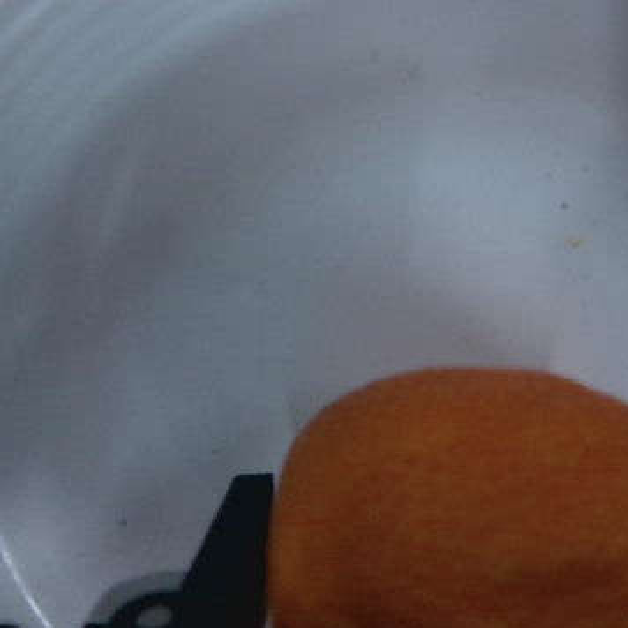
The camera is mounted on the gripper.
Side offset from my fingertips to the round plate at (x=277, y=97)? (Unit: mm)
Close to 34 mm to the left.

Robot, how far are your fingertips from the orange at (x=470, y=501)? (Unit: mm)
45 mm away.

